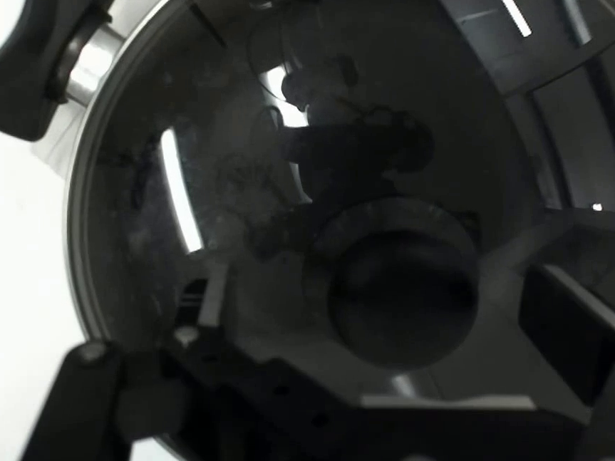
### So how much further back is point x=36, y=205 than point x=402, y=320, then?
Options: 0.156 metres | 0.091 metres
0.156 metres

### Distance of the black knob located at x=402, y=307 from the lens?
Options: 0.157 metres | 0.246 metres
0.157 metres

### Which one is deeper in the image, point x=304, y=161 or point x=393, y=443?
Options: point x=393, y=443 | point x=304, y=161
point x=304, y=161

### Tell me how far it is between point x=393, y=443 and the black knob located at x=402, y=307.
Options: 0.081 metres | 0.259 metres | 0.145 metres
0.081 metres

